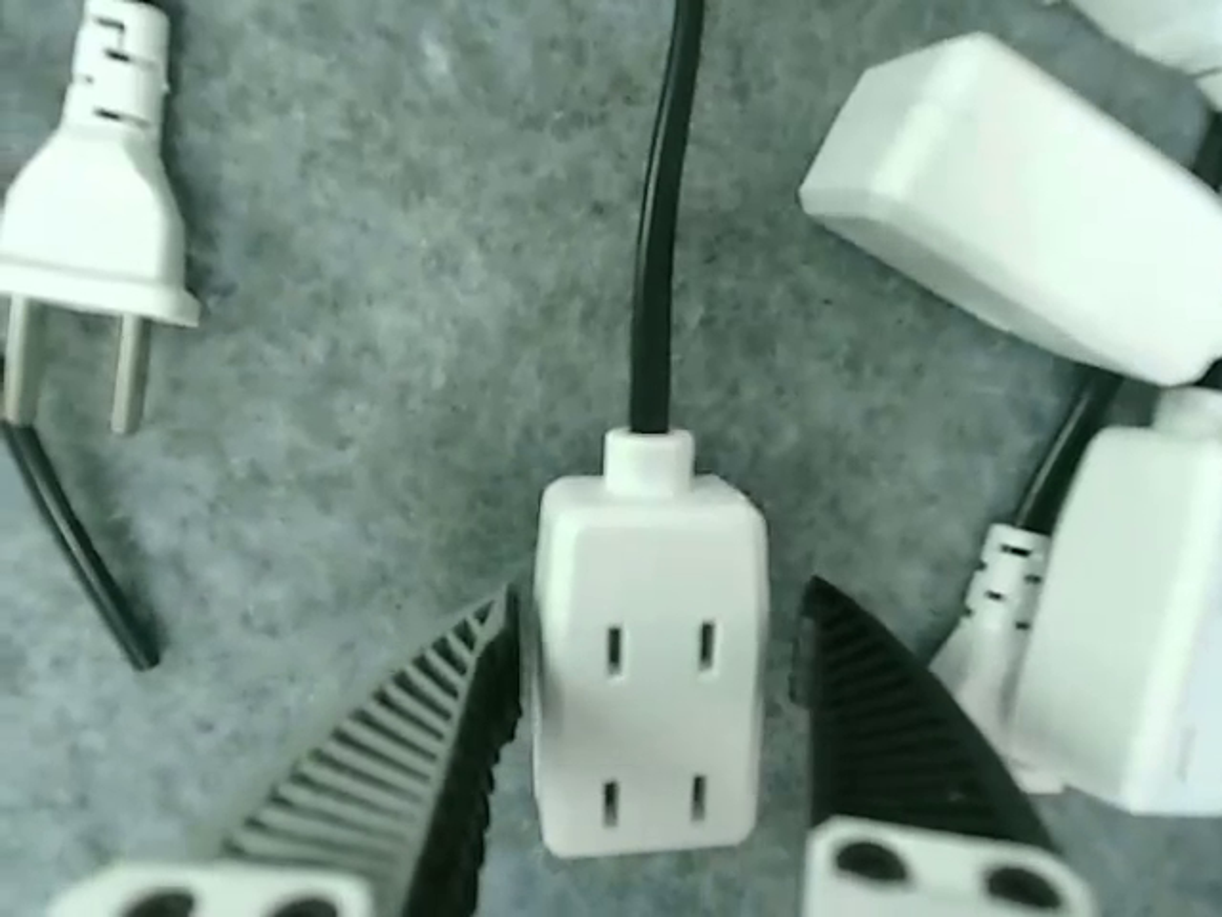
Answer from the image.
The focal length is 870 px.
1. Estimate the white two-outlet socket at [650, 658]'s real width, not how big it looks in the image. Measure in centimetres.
That'd be about 2.9 cm.
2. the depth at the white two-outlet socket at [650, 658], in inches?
Looks like 4.3 in.
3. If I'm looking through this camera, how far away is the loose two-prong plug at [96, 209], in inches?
It's about 4.0 in away.
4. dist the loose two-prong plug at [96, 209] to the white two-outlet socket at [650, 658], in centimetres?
Best guess: 8.5 cm.
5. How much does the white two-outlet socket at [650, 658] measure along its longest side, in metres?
Best guess, 0.056 m.
